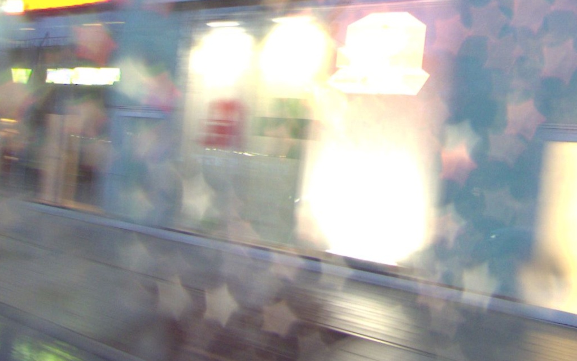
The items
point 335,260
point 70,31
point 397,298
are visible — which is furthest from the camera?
point 70,31

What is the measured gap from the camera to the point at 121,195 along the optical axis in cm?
1136

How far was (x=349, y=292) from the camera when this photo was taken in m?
7.57

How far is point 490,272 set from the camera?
742 centimetres

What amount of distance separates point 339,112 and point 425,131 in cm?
152

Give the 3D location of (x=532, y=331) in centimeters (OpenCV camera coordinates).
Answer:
(308, 184, 699)

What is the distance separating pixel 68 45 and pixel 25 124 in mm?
2303

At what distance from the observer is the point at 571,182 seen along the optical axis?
6.99 metres

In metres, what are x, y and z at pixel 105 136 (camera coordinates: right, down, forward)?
(-3.78, -0.87, 11.52)

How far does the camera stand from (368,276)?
8.29 metres

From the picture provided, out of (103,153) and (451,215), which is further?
(103,153)

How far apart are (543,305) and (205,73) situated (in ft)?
16.5

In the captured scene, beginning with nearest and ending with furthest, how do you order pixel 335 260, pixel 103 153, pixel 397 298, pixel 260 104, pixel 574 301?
pixel 260 104 < pixel 574 301 < pixel 397 298 < pixel 335 260 < pixel 103 153

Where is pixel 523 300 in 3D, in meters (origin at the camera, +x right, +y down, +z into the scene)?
(3.03, 1.49, 7.15)

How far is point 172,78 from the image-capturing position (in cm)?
1080

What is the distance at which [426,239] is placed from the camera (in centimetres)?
791

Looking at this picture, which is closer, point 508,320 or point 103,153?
point 508,320

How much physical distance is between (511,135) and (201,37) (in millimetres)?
4279

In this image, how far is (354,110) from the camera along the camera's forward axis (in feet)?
29.1

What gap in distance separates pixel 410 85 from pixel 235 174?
3.35 meters

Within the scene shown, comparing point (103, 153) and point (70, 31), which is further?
point (70, 31)

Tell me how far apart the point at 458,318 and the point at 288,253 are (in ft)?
9.82

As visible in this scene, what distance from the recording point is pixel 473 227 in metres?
7.57
